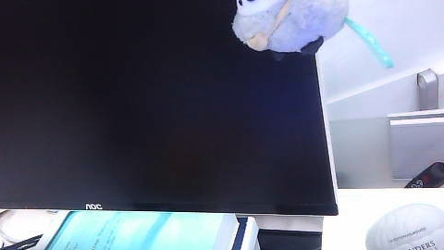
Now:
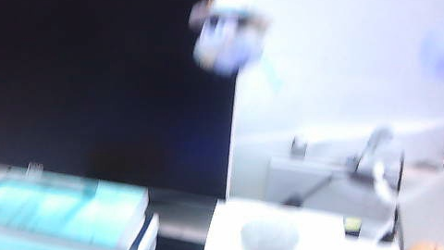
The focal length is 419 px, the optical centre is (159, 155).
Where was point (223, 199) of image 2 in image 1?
[332, 209]
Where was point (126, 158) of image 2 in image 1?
[190, 180]
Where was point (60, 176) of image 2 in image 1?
[123, 208]
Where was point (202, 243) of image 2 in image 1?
[317, 237]
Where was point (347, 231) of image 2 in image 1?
out of view
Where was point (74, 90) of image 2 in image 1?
[103, 115]
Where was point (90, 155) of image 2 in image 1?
[146, 182]
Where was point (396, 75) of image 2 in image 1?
out of view
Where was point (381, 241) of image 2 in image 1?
out of view
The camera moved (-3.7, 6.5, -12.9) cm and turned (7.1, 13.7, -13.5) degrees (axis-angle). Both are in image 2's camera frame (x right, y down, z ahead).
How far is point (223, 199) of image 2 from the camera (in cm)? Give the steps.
In image 1: (332, 209)
Lens distortion: small
With the camera's turn undone = (332, 209) rotated by (-7.1, -13.7, 13.5) degrees = (205, 284)
Shift in y = 284 − 199 = 85 px
Pixels from centre = 284 − 155 = 129 px
Depth = (focal length × move down − pixels from centre × move ahead) / shift = (419 × 6.5 − 129 × (-12.9)) / 85 = (2723.5 − (-1664.1)) / 85 = 4387.6 / 85 = 51.6 cm
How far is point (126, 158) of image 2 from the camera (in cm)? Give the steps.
In image 1: (190, 180)
Lens distortion: small
With the camera's turn undone = (190, 180) rotated by (-7.1, -13.7, 13.5) degrees = (76, 228)
Shift in y = 228 − 158 = 70 px
Pixels from centre = 228 − 155 = 73 px
Depth = (focal length × move down − pixels from centre × move ahead) / shift = (419 × 6.5 − 73 × (-12.9)) / 70 = (2723.5 − (-941.7)) / 70 = 3665.2 / 70 = 52.4 cm
